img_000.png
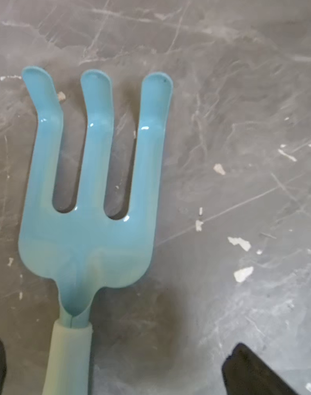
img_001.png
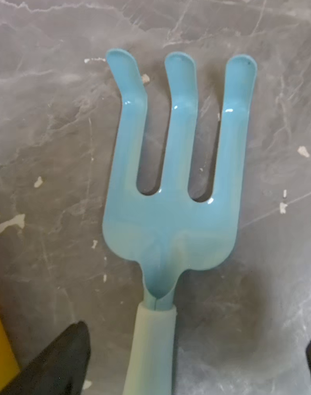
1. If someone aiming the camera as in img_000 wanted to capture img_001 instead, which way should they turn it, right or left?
left
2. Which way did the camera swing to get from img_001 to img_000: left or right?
right
